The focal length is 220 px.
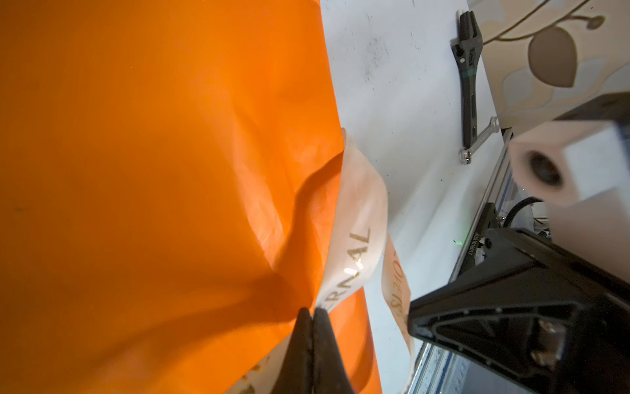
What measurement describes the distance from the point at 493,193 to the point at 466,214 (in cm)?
12.2

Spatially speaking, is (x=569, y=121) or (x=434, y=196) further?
(x=434, y=196)

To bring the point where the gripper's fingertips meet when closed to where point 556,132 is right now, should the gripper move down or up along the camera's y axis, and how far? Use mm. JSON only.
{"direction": "up", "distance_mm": 81}

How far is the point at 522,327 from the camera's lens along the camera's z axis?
5.09 inches

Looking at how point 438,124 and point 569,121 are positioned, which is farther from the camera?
point 438,124

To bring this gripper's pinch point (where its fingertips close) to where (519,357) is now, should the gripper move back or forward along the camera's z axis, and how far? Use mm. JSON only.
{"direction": "forward", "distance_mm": 36}

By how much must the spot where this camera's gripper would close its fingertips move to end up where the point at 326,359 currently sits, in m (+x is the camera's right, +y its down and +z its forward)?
(0.005, -0.005, -0.028)

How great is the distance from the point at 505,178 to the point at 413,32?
365 millimetres

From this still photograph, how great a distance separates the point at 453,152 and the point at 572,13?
11.64 inches

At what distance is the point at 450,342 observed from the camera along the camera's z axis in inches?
5.51

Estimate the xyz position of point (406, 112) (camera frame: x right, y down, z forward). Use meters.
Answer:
(0.111, -0.094, 0.262)

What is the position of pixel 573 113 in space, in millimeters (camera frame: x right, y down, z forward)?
(136, -41, 114)

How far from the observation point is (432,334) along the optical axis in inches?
5.49

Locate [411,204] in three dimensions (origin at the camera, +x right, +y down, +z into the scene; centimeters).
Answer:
(11.8, 0.8, 26.5)

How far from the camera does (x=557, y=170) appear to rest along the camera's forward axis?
0.349ft

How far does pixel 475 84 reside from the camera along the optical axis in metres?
0.350

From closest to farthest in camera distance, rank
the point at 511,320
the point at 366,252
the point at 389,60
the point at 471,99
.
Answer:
the point at 366,252 < the point at 511,320 < the point at 389,60 < the point at 471,99

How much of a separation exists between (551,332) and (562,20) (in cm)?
49.9

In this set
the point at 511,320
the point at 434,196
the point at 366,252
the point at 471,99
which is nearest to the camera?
the point at 366,252

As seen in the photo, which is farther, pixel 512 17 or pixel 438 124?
pixel 512 17

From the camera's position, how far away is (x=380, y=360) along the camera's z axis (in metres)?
0.230

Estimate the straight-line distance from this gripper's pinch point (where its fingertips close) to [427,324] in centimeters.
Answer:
8.7

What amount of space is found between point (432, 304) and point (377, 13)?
265 mm

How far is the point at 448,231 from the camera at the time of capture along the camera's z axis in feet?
1.038

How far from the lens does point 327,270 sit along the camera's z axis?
0.097 metres

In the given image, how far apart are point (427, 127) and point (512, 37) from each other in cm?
31.6

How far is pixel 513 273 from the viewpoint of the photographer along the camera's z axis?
13.0cm
